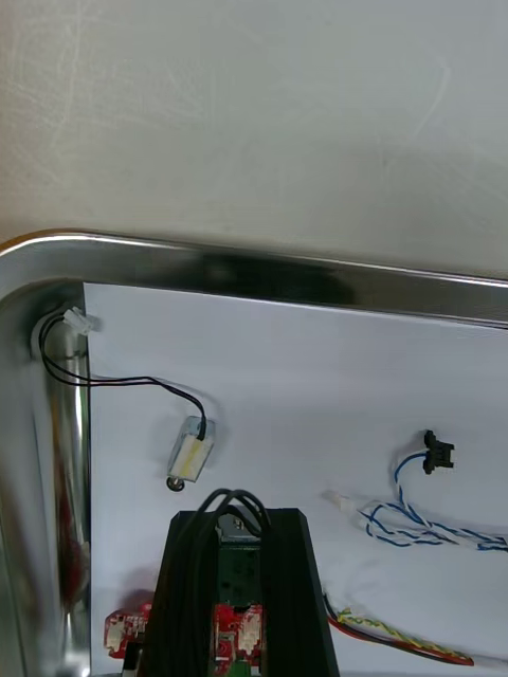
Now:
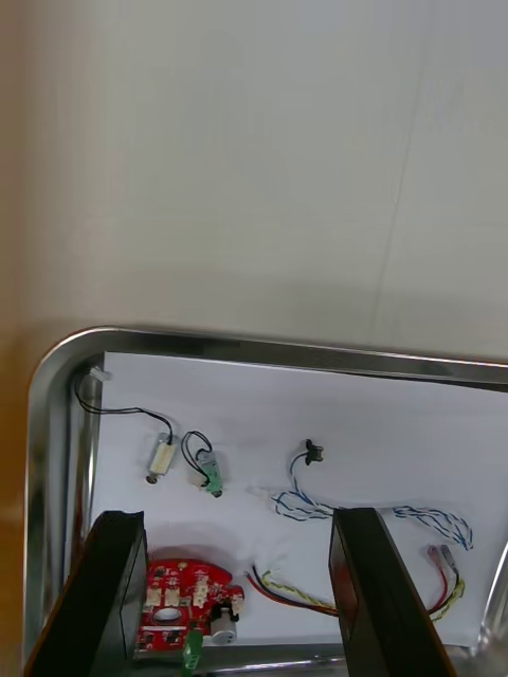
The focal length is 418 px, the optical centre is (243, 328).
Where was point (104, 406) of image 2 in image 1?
[93, 374]
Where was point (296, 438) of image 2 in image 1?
[409, 428]
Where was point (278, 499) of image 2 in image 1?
[372, 516]
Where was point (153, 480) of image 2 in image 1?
[179, 486]
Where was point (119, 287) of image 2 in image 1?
[102, 158]
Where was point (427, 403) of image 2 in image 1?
out of view
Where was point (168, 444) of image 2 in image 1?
[200, 439]
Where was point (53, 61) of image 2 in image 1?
out of view
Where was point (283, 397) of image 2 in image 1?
[395, 364]
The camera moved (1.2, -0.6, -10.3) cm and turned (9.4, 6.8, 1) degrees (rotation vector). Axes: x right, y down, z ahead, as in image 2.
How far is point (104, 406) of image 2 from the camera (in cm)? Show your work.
In image 1: (93, 374)
Lens distortion: small
Without the rotation = (93, 374) rotated by (-9.4, -6.8, -1) degrees = (29, 453)
Parallax in x = 29 − 104 = -75 px
Pixels from centre = 29 − 243 = -214 px
Depth = (focal length × move right − pixels from centre × move ahead) ÷ parallax = (418 × 1.2 − (-214) × (-10.3)) ÷ (-75) = (501.6 − 2204.2) ÷ (-75) = -1702.6 ÷ (-75) = 22.7 cm
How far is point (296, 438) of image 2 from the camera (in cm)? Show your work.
In image 1: (409, 428)
Lens distortion: small
Without the rotation = (409, 428) rotated by (-9.4, -6.8, -1) degrees = (363, 496)
Parallax in x = 363 − 296 = 67 px
Pixels from centre = 363 − 243 = 120 px
Depth = (focal length × move right − pixels from centre × move ahead) ÷ parallax = (418 × 1.2 − 120 × (-10.3)) ÷ 67 = (501.6 − (-1236)) ÷ 67 = 1737.6 ÷ 67 = 25.9 cm
